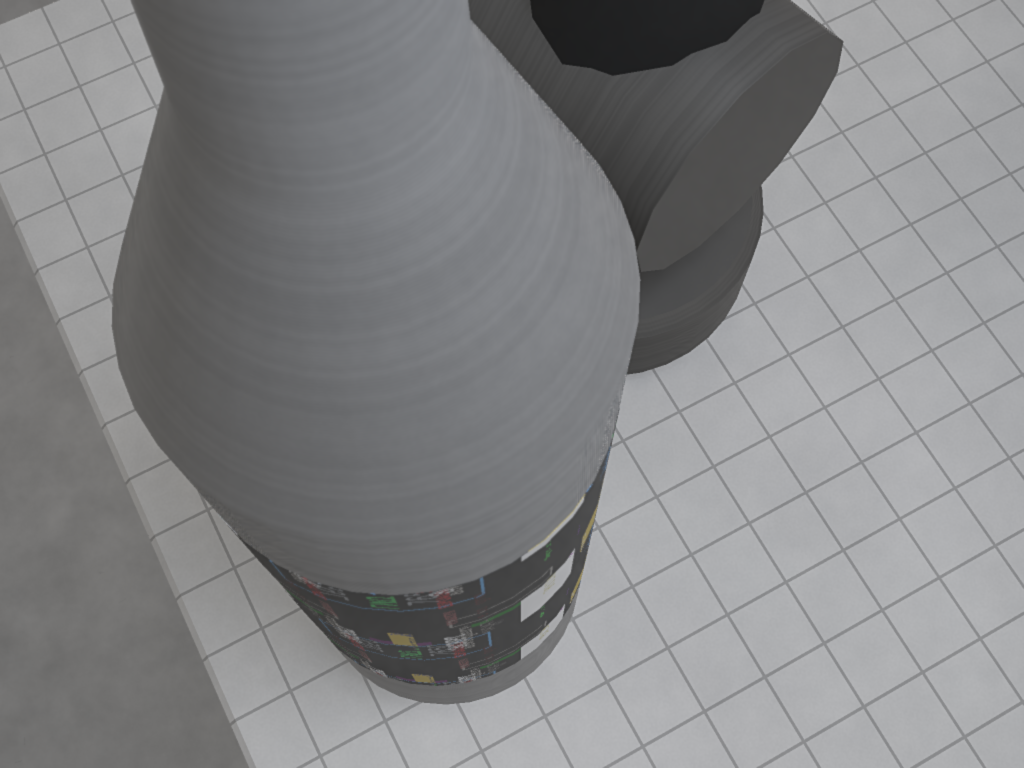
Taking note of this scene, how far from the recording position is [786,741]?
1.081 ft

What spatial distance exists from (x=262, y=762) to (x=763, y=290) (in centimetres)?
20.4

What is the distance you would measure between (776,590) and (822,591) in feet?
0.04

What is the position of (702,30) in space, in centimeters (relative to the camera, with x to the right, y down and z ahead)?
(3.9, -7.3, 24.9)

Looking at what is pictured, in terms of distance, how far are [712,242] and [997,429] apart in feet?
0.34

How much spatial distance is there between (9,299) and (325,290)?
1.38 metres

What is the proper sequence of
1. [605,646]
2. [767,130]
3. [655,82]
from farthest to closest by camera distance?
[605,646] → [767,130] → [655,82]

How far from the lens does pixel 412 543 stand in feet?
0.54

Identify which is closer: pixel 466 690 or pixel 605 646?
pixel 466 690

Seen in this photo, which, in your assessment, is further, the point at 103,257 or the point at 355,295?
the point at 103,257

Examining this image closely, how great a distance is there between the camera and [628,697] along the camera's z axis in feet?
1.09

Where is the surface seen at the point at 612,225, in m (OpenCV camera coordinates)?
(0.014, -0.022, 0.166)

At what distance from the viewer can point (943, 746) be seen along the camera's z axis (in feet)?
1.08

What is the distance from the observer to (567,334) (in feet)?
0.50

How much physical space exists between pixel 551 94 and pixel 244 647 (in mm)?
176

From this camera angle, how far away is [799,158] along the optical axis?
0.40 m

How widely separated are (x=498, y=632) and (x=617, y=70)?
0.12 metres

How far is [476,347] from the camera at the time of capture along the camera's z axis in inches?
5.57

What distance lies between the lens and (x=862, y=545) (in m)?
0.35

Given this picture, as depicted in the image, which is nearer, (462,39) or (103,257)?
(462,39)

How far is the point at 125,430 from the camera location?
36.3cm

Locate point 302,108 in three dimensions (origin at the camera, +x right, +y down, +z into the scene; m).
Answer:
(-0.019, -0.024, 0.107)

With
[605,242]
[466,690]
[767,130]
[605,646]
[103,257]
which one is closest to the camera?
[605,242]
